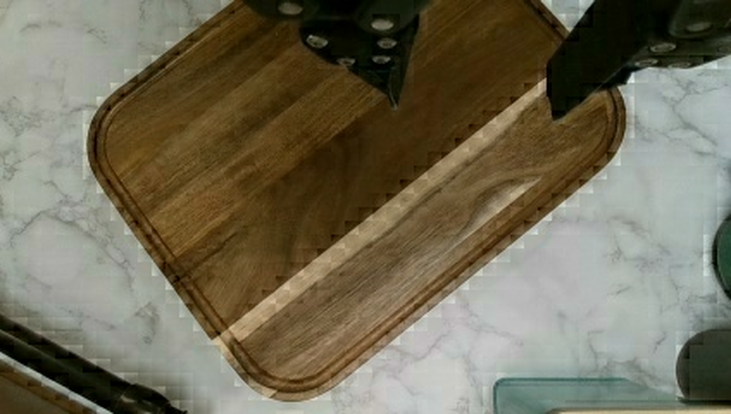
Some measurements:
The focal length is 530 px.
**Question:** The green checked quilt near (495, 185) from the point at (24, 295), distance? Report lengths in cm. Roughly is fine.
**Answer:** green checked quilt not found

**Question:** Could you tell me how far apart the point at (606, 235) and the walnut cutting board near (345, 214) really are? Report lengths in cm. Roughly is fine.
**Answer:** 22 centimeters

